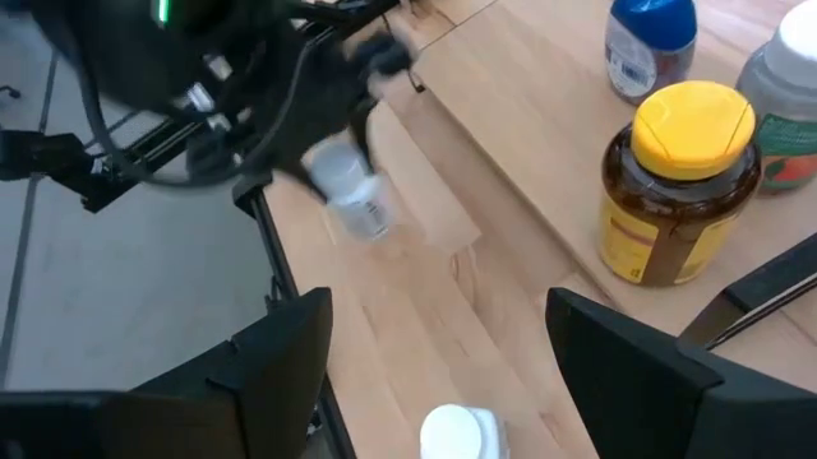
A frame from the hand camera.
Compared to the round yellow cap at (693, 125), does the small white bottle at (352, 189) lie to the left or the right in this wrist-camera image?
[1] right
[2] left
2
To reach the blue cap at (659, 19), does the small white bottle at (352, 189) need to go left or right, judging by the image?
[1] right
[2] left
1
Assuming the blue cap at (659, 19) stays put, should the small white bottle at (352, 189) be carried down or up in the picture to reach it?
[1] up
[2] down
1
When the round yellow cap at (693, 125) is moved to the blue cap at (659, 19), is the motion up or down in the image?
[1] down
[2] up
2
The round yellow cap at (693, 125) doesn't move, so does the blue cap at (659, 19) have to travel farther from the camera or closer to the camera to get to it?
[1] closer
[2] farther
1
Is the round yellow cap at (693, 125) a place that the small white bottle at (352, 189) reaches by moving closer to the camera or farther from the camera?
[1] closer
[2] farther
1
